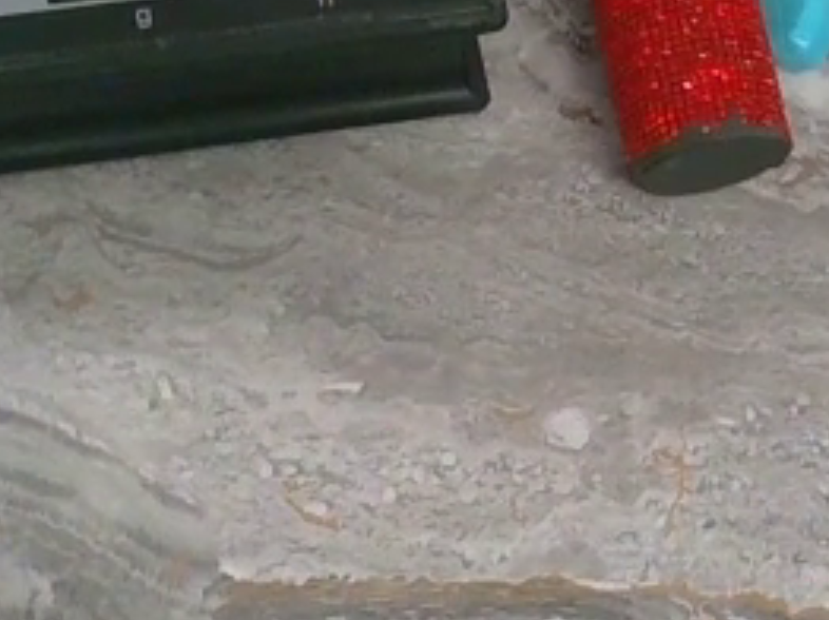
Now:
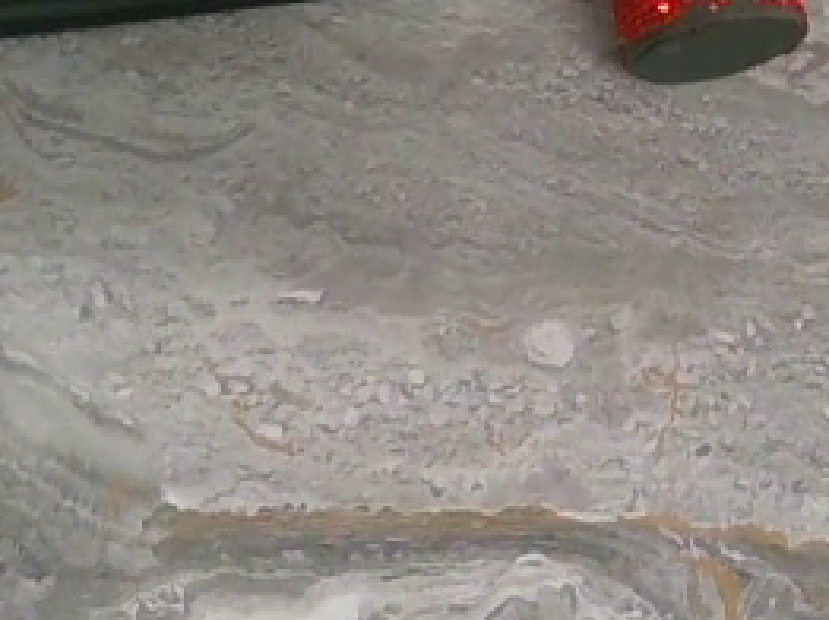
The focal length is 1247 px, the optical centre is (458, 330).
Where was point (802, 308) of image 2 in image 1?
[797, 395]
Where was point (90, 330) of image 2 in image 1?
[157, 419]
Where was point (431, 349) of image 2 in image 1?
[461, 434]
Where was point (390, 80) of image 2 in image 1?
[423, 196]
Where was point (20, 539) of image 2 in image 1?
[93, 606]
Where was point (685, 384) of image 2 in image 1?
[691, 464]
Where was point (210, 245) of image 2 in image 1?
[263, 343]
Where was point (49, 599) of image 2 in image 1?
out of view
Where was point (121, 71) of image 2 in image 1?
[186, 191]
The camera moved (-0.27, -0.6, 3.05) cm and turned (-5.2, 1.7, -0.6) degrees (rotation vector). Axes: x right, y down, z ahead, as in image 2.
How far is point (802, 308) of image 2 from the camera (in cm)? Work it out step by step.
Same point in image 1: (797, 395)
Lens distortion: small
With the camera's turn undone = (797, 395) rotated by (5.2, -1.7, 0.6) degrees = (757, 285)
Disparity in x = 757 − 802 = -45 px
Pixels from centre = 757 − 458 = 299 px
Depth = (focal length × move right − pixels from centre × move ahead) ÷ disparity = (1247 × (-0.27) − 299 × 3.05) ÷ (-45) = (-336.69 − 911.95) ÷ (-45) = -1248.64 ÷ (-45) = 27.7 cm
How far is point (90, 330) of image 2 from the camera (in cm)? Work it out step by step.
Same point in image 1: (157, 419)
Lens distortion: small
With the camera's turn undone = (157, 419) rotated by (5.2, -1.7, 0.6) degrees = (118, 303)
Disparity in x = 118 − 90 = 28 px
Pixels from centre = 118 − 458 = -340 px
Depth = (focal length × move right − pixels from centre × move ahead) ÷ disparity = (1247 × (-0.27) − (-340) × 3.05) ÷ 28 = (-336.69 − (-1037)) ÷ 28 = 700.31 ÷ 28 = 25.0 cm
